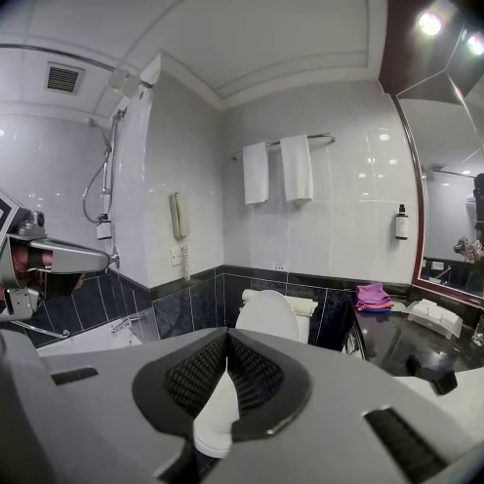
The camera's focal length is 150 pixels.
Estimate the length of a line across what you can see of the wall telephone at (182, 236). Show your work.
Real span ≈ 42.9 cm
Endpoints: (176, 192), (188, 279)
Span in the image = √((188 − 176)² + (279 − 192)²) = 88 px
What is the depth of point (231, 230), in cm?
100.2
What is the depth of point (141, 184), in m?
0.547
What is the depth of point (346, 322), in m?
0.661
